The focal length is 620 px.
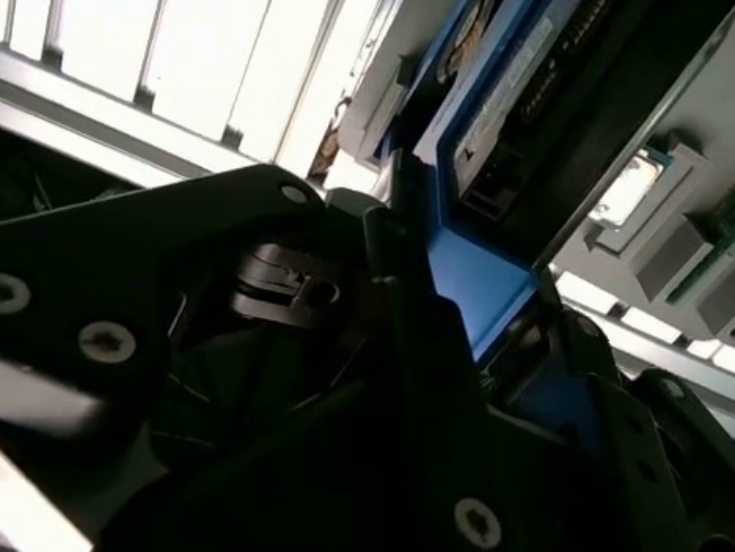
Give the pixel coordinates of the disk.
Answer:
[504,93]

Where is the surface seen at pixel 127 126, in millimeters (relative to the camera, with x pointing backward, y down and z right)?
(-274, -65, -104)

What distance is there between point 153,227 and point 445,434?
1.97 inches

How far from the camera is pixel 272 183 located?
0.113 meters

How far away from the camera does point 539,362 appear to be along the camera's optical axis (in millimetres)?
119

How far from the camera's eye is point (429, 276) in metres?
0.107

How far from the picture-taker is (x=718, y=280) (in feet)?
0.889

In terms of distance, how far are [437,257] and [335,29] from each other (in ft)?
0.501

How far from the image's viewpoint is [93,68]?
0.858 ft

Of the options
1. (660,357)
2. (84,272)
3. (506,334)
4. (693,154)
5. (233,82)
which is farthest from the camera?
(660,357)

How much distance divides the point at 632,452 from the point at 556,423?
17 mm

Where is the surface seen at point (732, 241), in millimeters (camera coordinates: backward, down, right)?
(-240, -14, 146)

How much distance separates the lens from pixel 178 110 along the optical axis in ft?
0.879

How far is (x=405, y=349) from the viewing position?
0.278 feet

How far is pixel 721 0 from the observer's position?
3.82 inches

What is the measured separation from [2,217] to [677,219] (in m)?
1.327

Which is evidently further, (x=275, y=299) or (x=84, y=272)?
(x=275, y=299)

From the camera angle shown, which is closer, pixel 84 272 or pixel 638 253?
pixel 84 272
